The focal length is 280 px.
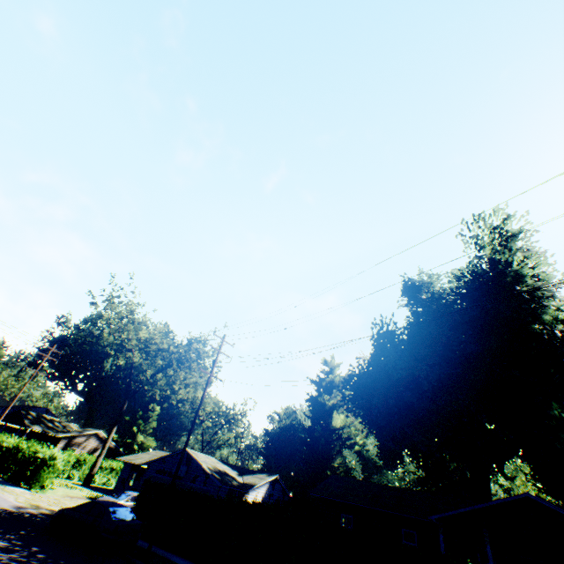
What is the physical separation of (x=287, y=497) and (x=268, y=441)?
88.4 feet

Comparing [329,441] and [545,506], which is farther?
[329,441]

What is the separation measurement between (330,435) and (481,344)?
2533 cm

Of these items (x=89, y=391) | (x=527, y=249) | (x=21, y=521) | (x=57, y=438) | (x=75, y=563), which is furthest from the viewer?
(x=89, y=391)

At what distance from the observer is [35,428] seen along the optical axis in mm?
40125

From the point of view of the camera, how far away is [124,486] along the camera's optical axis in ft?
120

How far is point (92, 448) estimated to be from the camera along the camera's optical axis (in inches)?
1831

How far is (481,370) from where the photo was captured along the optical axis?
2275 centimetres

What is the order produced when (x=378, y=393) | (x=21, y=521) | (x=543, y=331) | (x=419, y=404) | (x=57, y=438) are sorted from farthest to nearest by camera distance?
(x=57, y=438) > (x=378, y=393) > (x=419, y=404) > (x=543, y=331) > (x=21, y=521)

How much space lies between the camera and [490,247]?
28.2m

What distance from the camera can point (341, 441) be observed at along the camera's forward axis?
40.2 m

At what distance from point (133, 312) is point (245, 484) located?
2774cm

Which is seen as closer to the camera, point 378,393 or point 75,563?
point 75,563

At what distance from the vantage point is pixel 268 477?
32938 mm

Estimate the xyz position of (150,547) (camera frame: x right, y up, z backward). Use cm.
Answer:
(-635, -1280, -1359)

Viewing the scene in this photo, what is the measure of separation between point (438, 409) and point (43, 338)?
90.7 meters

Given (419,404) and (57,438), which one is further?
(57,438)

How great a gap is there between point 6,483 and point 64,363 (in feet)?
173

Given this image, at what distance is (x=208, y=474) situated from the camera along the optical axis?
27.4 meters

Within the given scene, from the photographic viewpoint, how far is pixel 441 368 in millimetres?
24672

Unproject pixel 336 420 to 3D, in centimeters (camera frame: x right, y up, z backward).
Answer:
(811, -2076, -4219)

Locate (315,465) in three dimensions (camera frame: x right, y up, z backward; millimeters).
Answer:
(4644, -25818, -39625)

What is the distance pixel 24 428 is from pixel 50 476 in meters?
36.4
